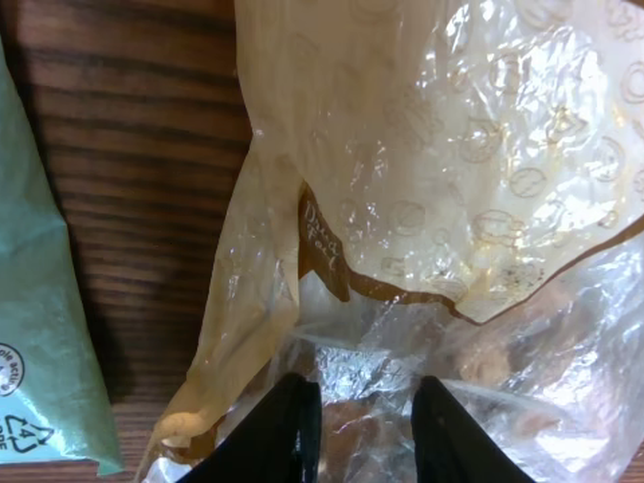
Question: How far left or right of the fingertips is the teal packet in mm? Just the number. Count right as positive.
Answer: -65

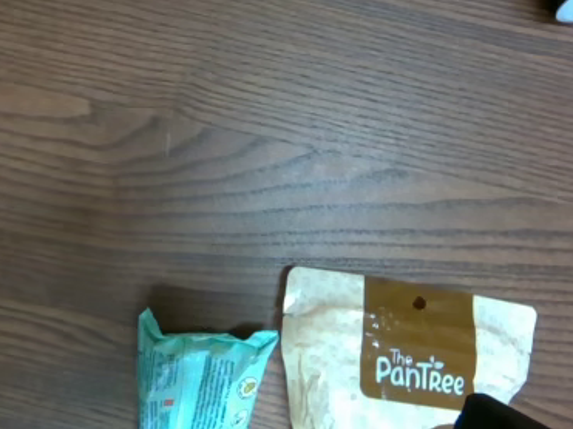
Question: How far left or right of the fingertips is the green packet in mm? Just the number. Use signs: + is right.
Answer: -7

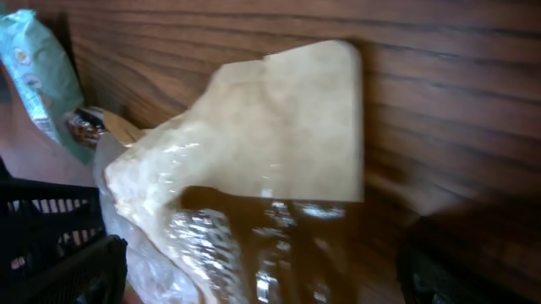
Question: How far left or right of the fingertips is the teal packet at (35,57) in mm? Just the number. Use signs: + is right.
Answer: -167

